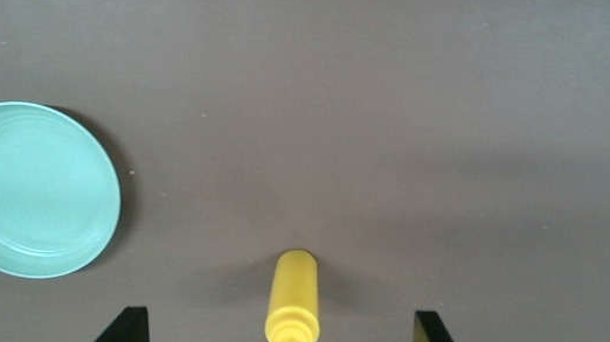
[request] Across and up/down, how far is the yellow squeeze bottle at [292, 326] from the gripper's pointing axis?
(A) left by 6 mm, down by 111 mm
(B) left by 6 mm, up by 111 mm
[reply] A
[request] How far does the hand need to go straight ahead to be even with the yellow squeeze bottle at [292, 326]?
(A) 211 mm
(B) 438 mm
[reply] A
